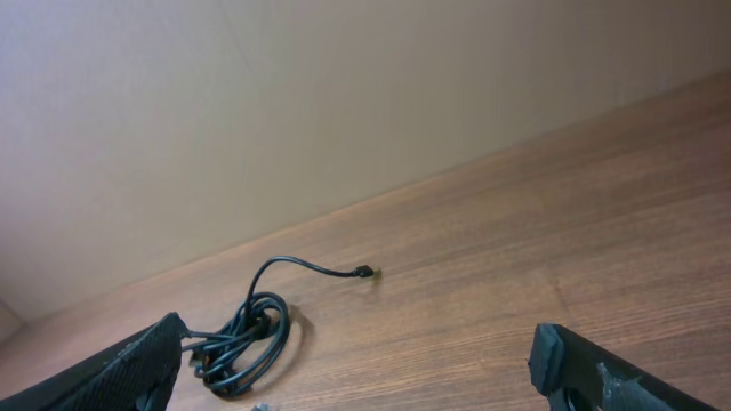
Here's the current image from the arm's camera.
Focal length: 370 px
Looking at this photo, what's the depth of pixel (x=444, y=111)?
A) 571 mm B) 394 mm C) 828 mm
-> A
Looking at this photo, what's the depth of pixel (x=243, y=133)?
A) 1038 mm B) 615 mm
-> B
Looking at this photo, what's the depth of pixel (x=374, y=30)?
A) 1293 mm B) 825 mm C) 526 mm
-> C
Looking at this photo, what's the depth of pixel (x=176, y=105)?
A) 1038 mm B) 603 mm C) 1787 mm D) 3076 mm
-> B
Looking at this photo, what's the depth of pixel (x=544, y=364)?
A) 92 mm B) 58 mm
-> A
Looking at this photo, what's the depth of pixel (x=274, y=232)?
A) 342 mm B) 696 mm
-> B
